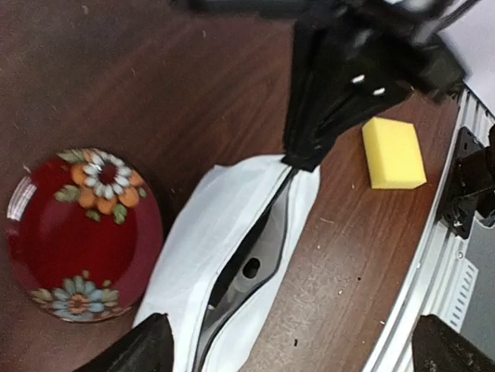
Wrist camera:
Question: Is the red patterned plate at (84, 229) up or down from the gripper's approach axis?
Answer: down

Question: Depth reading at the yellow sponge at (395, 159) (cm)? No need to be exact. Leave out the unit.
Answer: 36

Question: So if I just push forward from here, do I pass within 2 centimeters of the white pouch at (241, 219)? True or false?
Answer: false

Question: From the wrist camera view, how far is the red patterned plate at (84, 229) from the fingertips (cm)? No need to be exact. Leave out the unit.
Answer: 23

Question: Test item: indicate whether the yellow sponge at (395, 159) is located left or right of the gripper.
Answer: right

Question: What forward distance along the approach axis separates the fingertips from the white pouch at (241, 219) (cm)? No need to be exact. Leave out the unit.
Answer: 11

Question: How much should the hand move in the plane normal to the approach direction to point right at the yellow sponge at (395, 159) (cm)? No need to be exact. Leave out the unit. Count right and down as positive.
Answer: 12, 5

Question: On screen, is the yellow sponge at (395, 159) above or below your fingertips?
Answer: above

